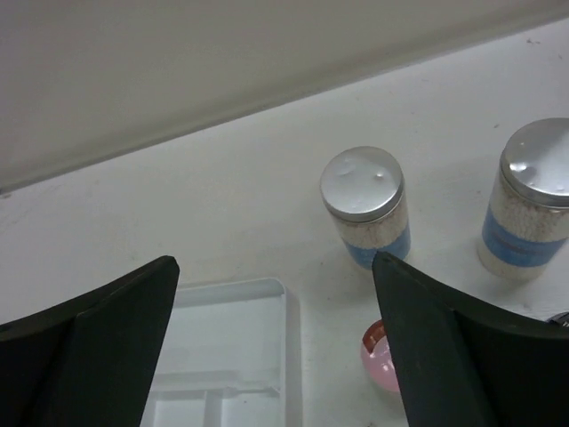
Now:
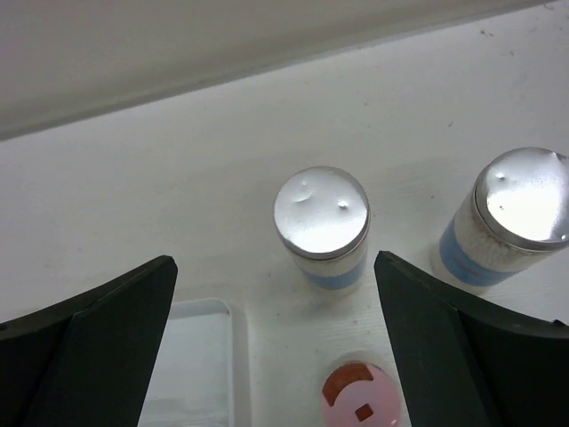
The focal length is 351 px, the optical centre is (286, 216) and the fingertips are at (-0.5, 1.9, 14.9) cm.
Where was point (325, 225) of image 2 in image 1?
[363, 191]
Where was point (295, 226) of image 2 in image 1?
[338, 194]
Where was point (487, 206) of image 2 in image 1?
[511, 171]
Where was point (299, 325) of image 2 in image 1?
[347, 308]
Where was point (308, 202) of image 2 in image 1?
[349, 175]
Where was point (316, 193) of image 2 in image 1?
[356, 167]
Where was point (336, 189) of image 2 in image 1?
[374, 162]
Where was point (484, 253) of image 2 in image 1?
[516, 220]
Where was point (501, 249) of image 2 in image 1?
[531, 212]
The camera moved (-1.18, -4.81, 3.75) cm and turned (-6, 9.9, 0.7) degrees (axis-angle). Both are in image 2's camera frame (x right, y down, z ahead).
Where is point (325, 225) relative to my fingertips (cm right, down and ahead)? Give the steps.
In image 1: (363, 191)
Lens distortion: small
Without the rotation = (363, 191) rotated by (6, -9.9, -0.7) degrees = (301, 154)
Disparity in y = 154 − 225 = -71 px
Pixels from centre = 154 − 216 = -62 px
Depth = (focal length × move down − pixels from centre × move ahead) / disparity = (351 × (-4.81) − (-62) × 3.75) / (-71) = (-1688.31 − (-232.5)) / (-71) = -1455.81 / (-71) = 20.5 cm
Right of the camera = (x − centre x) × depth / focal length = (325 − 286) × 20.5 / 351 = 2.3 cm
Down from the camera = (y − centre y) × depth / focal length = (225 − 216) × 20.5 / 351 = 0.5 cm
Offset = (right, down, depth) − fingertips = (2.3, 0.5, 20.5) − (-0.5, 1.9, 14.9) = (2.8, -1.4, 5.6) cm
Between the fingers? no
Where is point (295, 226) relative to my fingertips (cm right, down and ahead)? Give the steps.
In image 1: (338, 194)
Lens distortion: small
Without the rotation = (338, 194) rotated by (6, -9.9, -0.7) degrees = (277, 157)
Disparity in y = 157 − 226 = -69 px
Pixels from centre = 157 − 216 = -59 px
Depth = (focal length × move down − pixels from centre × move ahead) / disparity = (351 × (-4.81) − (-59) × 3.75) / (-69) = (-1688.31 − (-221.25)) / (-69) = -1467.06 / (-69) = 21.3 cm
Right of the camera = (x − centre x) × depth / focal length = (295 − 286) × 21.3 / 351 = 0.5 cm
Down from the camera = (y − centre y) × depth / focal length = (226 − 216) × 21.3 / 351 = 0.6 cm
Offset = (right, down, depth) − fingertips = (0.5, 0.6, 21.3) − (-0.5, 1.9, 14.9) = (1.0, -1.3, 6.4) cm
Between the fingers? no
